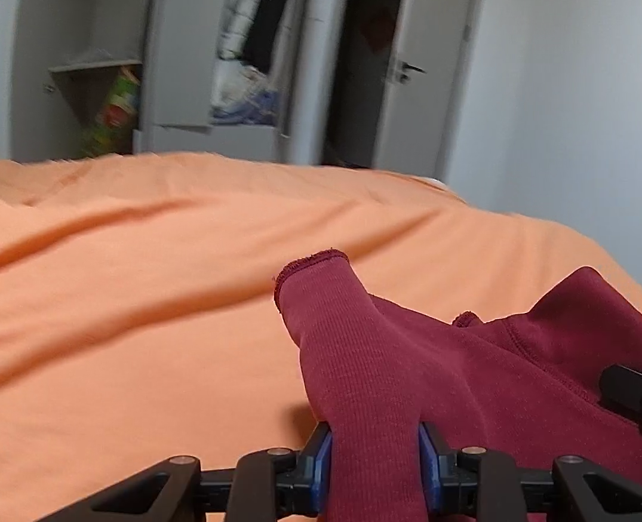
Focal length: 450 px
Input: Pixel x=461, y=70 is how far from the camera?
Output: ~270.7 centimetres
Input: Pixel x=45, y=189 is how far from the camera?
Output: ~121.4 centimetres
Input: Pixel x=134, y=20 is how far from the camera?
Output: ~290.8 centimetres
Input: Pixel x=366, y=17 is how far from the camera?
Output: ~397.9 centimetres
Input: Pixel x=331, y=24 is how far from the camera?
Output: ~253.6 centimetres
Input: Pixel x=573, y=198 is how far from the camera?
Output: ~209.6 centimetres
